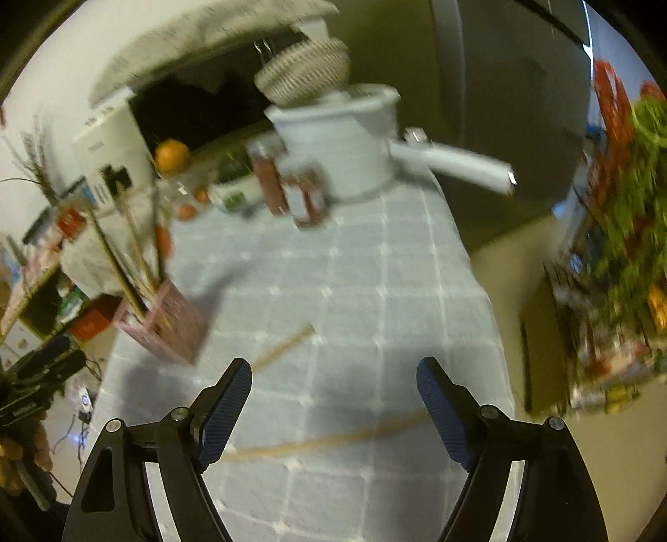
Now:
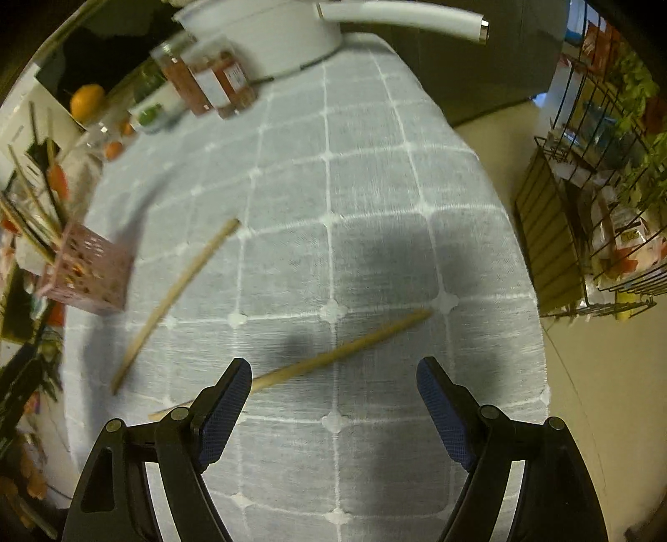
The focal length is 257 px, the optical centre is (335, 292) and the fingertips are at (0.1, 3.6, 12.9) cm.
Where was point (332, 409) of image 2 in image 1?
[369, 466]
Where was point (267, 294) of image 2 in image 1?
[331, 386]
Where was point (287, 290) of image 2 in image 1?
[346, 386]
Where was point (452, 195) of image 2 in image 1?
[466, 334]
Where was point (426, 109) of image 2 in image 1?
[458, 258]
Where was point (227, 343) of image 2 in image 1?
[294, 414]
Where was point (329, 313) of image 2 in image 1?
[374, 404]
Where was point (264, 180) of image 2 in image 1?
[334, 300]
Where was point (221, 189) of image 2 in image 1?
[297, 297]
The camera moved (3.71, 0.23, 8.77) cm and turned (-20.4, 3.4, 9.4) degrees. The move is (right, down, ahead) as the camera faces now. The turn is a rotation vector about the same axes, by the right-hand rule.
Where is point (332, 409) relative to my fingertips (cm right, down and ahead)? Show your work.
In image 1: (369, 466)
Lens distortion: too large to triangulate
Estimated depth ≈ 14.6 cm
Right of the camera ≈ -0.2 cm
Down from the camera ≈ 7.1 cm
Offset = (right, down, depth) - fingertips = (-0.2, 7.1, 14.6) - (0.1, 3.6, 12.9) = (-0.3, 3.5, 1.7) cm
Between the fingers? no
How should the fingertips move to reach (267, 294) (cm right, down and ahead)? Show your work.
In image 1: (331, 386)
Lens distortion: small
Corrected for the turn = (331, 386) rotated by (20.4, -3.4, -9.4) degrees = (324, 292)
Disparity in x = 324 - 267 = 57 px
Pixels from centre = 324 - 335 = -11 px
Depth = (focal length · move right - pixels from centre · move ahead) / disparity = (257 · 3.71 - (-11) · 8.77) / 57 = (953.47 - (-96.47)) / 57 = 1049.94 / 57 = 18.4 cm
Right of the camera = (x - centre x) · depth / focal length = (267 - 335) · 18.4 / 257 = -4.9 cm
Down from the camera = (y - centre y) · depth / focal length = (294 - 292) · 18.4 / 257 = 0.1 cm
Offset = (right, down, depth) - fingertips = (-4.9, 0.1, 18.4) - (0.1, 3.6, 12.9) = (-5.0, -3.5, 5.5) cm
Between the fingers? no
